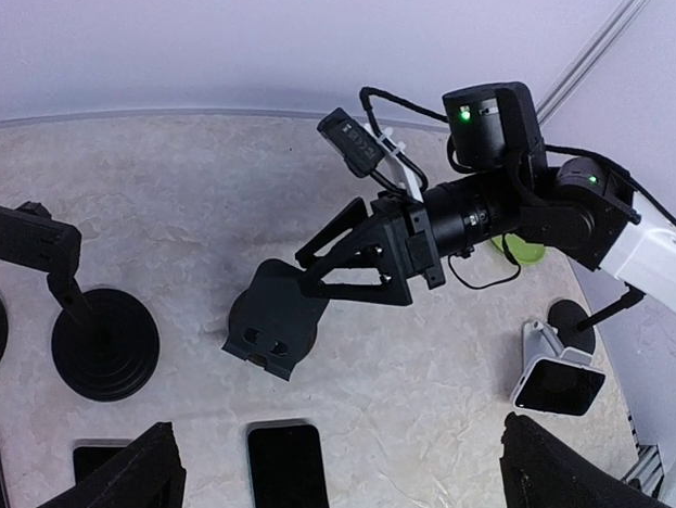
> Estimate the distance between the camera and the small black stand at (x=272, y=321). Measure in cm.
Looks like 33.6 cm.
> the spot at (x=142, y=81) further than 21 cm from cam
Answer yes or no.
yes
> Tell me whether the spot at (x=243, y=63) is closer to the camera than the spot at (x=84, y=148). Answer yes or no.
no
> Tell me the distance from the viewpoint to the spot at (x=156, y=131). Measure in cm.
It's roughly 46.7 cm from the lens.
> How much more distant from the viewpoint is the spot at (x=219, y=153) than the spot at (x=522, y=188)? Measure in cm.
It's 22.8 cm farther away.
